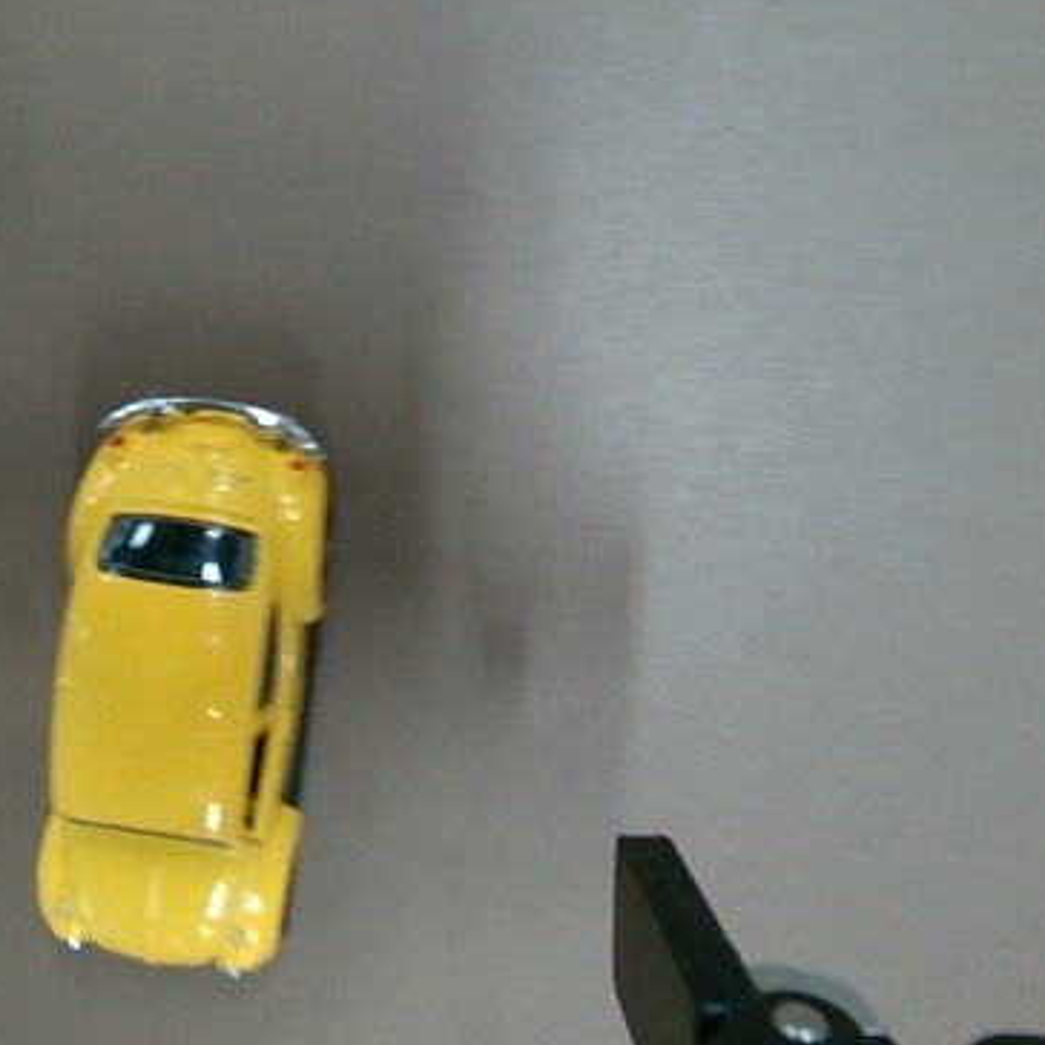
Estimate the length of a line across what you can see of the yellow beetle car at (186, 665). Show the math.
Actual size ≈ 10.3 cm
Opposite edges: (160, 963), (211, 399)
Size in the image = √((211 - 160)² + (963 - 399)²) = 566 px
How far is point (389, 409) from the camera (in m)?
0.208
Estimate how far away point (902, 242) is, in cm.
19.7
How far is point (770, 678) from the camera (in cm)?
21.0
